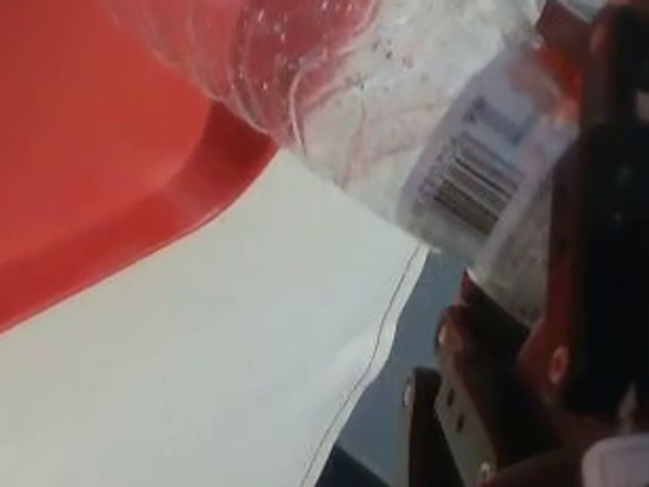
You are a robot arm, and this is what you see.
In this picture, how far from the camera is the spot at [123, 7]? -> 24.8 centimeters
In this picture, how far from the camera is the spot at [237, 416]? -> 62.8 centimeters
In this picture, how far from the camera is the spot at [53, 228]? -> 37.7 centimeters
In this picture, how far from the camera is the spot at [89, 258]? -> 38.0 centimeters
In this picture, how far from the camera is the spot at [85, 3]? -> 33.1 centimeters
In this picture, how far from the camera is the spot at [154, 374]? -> 51.7 centimeters
